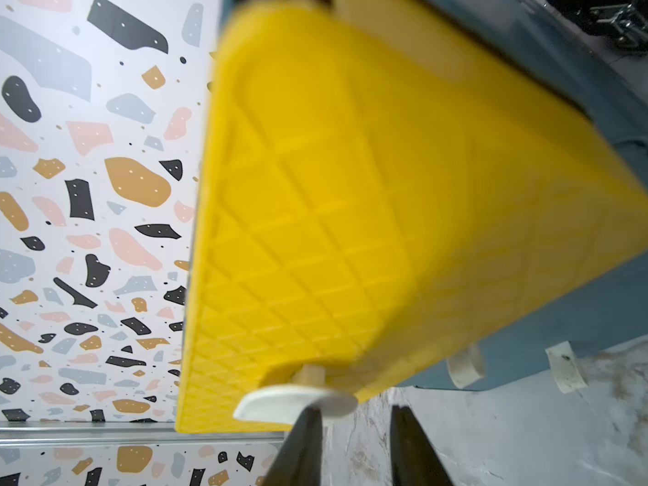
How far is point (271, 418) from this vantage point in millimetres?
106

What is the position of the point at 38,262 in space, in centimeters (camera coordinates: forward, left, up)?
(43.8, 36.4, -2.4)

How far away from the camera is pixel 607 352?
0.16 metres

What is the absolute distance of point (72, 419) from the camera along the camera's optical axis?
66.8 cm

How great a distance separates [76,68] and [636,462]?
49.2cm

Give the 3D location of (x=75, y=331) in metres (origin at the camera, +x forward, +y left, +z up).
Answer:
(0.520, 0.381, -0.129)

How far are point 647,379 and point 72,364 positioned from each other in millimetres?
738

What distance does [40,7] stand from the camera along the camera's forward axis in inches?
11.06

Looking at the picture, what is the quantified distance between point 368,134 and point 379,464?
415mm

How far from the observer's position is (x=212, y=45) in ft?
0.97

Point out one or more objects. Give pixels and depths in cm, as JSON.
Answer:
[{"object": "white tab handle", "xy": [294, 402], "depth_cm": 9.6}]

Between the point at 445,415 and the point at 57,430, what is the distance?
2.506ft

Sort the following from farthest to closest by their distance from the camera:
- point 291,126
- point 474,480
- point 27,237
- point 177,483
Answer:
point 177,483
point 27,237
point 474,480
point 291,126

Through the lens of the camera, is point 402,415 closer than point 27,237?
Yes

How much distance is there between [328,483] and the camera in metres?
0.47

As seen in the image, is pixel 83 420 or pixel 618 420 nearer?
pixel 618 420

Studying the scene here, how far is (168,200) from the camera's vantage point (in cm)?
39.4

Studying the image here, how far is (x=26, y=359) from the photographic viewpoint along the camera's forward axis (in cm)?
54.8
